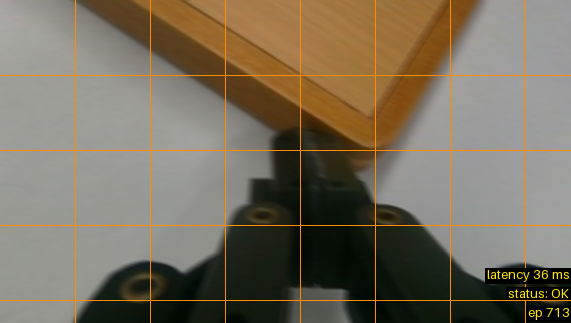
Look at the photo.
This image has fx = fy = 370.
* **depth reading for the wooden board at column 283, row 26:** 4.5 inches
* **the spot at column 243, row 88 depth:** 4.4 inches
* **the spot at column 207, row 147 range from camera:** 4.5 inches
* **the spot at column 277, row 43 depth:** 4.4 inches
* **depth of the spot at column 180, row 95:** 4.7 inches
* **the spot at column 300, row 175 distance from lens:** 3.2 inches
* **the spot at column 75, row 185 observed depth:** 4.1 inches
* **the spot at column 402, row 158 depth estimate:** 4.9 inches
